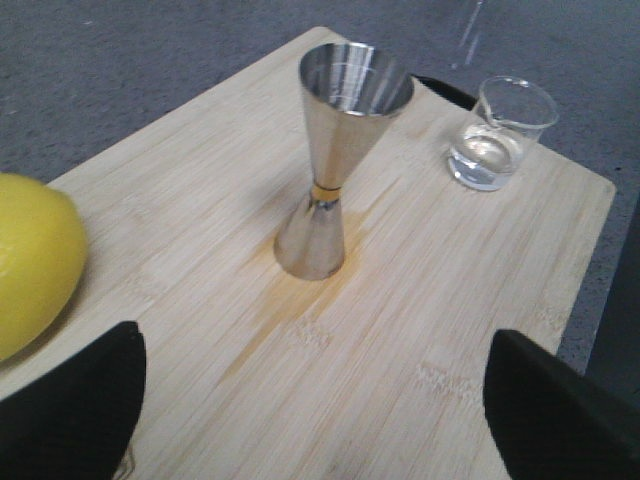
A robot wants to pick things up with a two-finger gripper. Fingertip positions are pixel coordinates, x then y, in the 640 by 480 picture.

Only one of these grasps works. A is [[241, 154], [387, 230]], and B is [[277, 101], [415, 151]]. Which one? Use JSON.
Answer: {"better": "B", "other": "slips"}

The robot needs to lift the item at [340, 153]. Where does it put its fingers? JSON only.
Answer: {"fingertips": [[264, 114], [418, 155]]}

